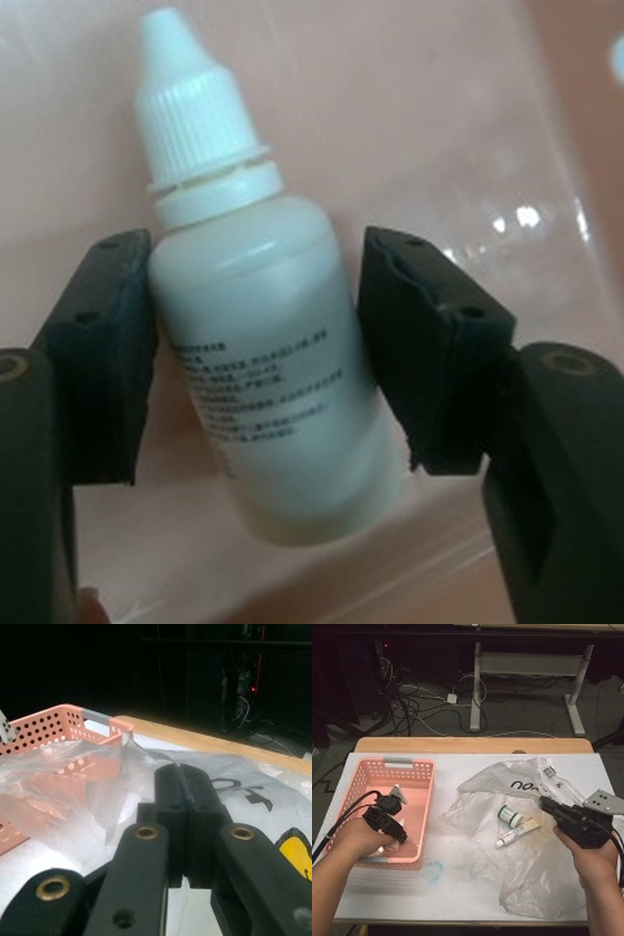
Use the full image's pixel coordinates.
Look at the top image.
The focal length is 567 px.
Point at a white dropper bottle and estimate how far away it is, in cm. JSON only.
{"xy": [261, 352], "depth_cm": 8.6}
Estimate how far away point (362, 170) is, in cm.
10.7
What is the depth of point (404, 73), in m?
0.104
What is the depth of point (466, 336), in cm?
7.3
